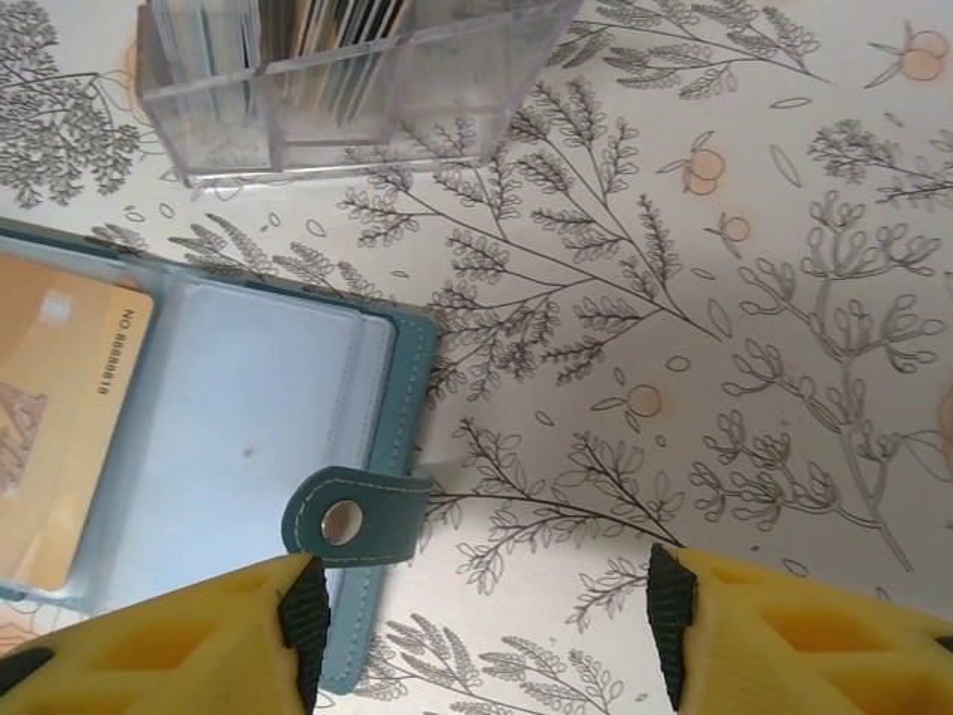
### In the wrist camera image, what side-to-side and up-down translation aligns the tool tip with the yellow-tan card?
Translate 0.118 meters to the left and 0.010 meters up.

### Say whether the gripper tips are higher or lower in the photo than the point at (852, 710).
In the photo, the gripper tips appear higher than the point at (852, 710).

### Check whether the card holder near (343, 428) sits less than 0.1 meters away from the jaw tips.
Yes.

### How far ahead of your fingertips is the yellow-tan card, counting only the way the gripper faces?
0.084 meters more.

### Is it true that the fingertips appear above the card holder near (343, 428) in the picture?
No.

